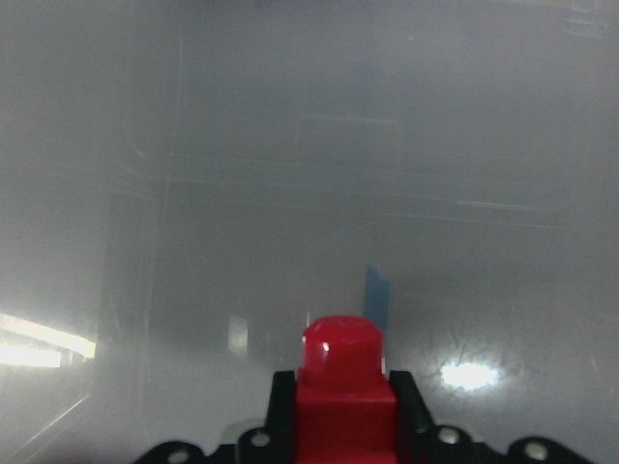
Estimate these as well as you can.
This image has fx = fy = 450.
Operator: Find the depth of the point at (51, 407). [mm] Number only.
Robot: 182
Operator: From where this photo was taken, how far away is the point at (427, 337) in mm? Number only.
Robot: 179
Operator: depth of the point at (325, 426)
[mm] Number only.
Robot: 134
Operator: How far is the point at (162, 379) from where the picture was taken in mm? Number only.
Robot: 181
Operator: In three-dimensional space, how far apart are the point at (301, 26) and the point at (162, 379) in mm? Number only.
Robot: 152
